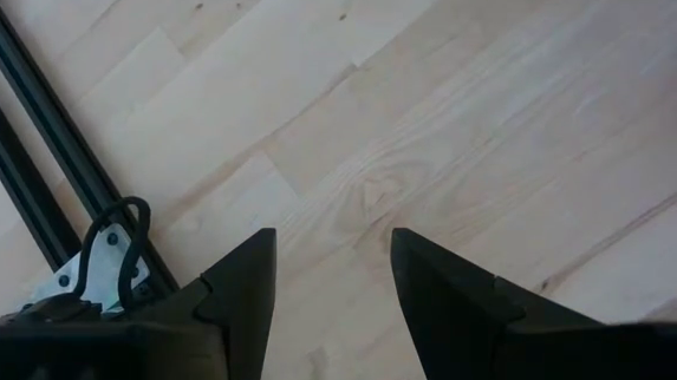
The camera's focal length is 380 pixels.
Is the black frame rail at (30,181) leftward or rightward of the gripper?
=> left
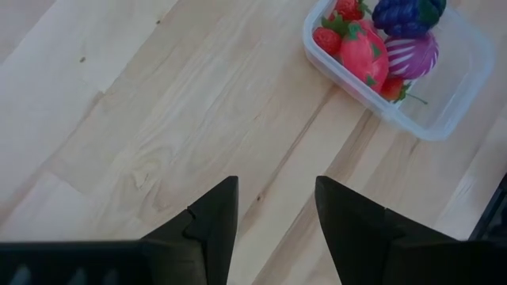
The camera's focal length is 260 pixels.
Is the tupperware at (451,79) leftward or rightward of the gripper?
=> right
